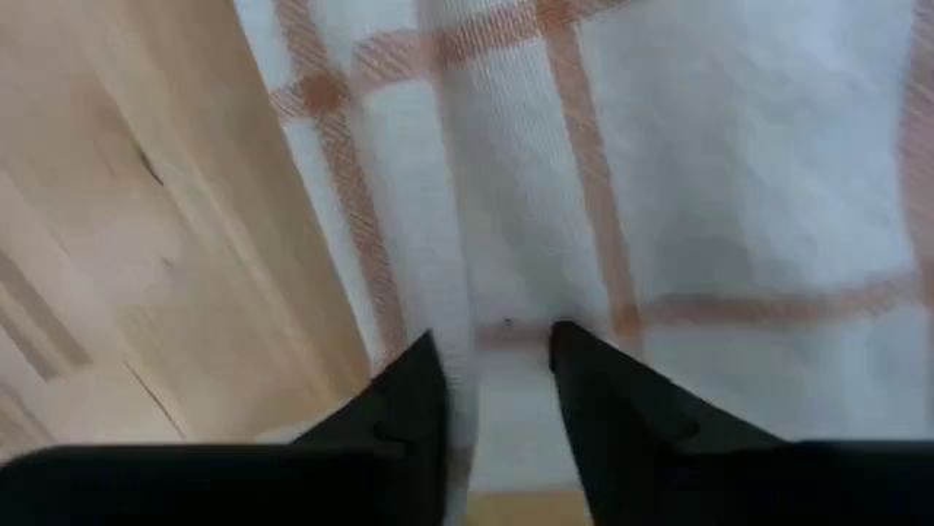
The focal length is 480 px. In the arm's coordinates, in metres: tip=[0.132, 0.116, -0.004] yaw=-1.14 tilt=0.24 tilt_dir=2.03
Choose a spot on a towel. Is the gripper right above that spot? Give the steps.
Towel: at (489, 329)
Spot straight below the gripper: (510, 344)
Gap right in the image ≈ -0.005 m
Gap up in the image ≈ 0.003 m
Image right, in the arm's axes = (cos(yaw), sin(yaw)) = (cos(-1.14), sin(-1.14)) = (0.418, -0.909)
Image up, in the arm's axes = (-sin(yaw), cos(yaw)) = (0.909, 0.418)
Move = gap right × image right + gap up × image up = -0.005 × (0.418, -0.909) + 0.003 × (0.909, 0.418) = (0.001, 0.006) m
New position = tip + move = (0.132, 0.116) + (0.001, 0.006) = (0.133, 0.122) m
Distance to move = √(0.001² + 0.006²) = 0.006 m
Lined up (within 0.02 m)? 0.006 < 0.02, so yes
